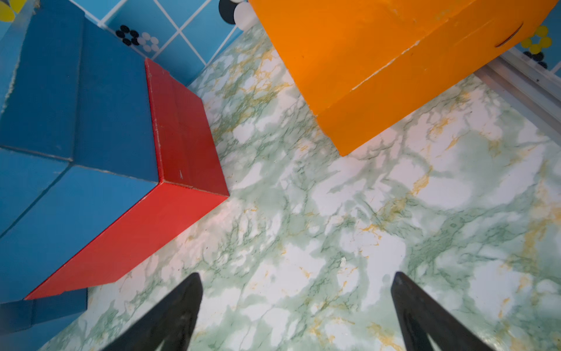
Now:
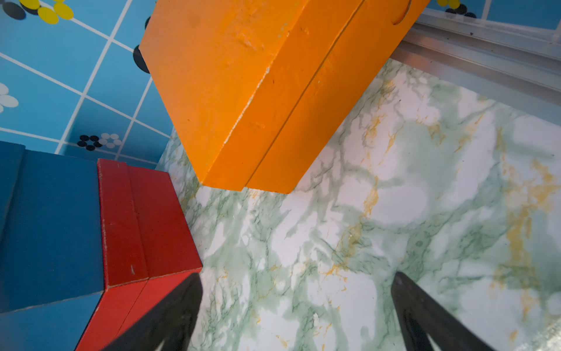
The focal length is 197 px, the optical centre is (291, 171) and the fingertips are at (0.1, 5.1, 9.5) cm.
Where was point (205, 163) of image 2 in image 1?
[322, 100]
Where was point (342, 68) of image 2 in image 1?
[445, 67]
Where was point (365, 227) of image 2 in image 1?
[410, 202]
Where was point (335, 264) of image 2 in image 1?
[373, 224]
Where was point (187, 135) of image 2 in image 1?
[299, 69]
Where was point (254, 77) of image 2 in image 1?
[399, 44]
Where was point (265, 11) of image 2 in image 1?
out of view
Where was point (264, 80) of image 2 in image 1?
[409, 50]
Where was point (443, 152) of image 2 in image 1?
[495, 163]
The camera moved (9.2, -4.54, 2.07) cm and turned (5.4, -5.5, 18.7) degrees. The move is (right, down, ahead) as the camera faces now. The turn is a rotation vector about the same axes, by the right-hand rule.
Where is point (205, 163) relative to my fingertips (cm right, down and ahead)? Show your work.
Same point in image 1: (322, 100)
Lens distortion: small
Corrected for the turn = (322, 100) rotated by (-5.4, 5.5, -18.7) degrees = (319, 110)
Disparity in x = 319 − 205 = 114 px
Pixels from centre = 319 − 291 = 28 px
Depth = (focal length × move right − pixels from centre × move ahead) / disparity = (197 × 9.2 − 28 × 2.07) / 114 = (1812.4 − 57.96) / 114 = 1754.44 / 114 = 15.4 cm
Right of the camera = (x − centre x) × depth / focal length = (205 − 291) × 15.4 / 197 = -6.7 cm
Down from the camera = (y − centre y) × depth / focal length = (163 − 171) × 15.4 / 197 = -0.6 cm
From the fingertips = (right, down, depth) − fingertips = (-6.7, -0.6, 15.4) − (0.1, 5.1, 9.5) = (-6.8, -5.7, 5.9) cm
Between the fingers? no
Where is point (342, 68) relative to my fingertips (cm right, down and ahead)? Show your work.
Same point in image 1: (445, 67)
Lens distortion: small
Corrected for the turn = (445, 67) rotated by (-5.4, 5.5, -18.7) degrees = (427, 36)
Disparity in x = 427 − 342 = 85 px
Pixels from centre = 427 − 291 = 136 px
Depth = (focal length × move right − pixels from centre × move ahead) / disparity = (197 × 9.2 − 136 × 2.07) / 85 = (1812.4 − 281.52) / 85 = 1530.88 / 85 = 18.0 cm
Right of the camera ≈ 4.6 cm
Down from the camera ≈ -8.9 cm
From the fingertips = (right, down, depth) − fingertips = (4.6, -8.9, 18.0) − (0.1, 5.1, 9.5) = (4.5, -14.0, 8.5) cm
Between the fingers? no
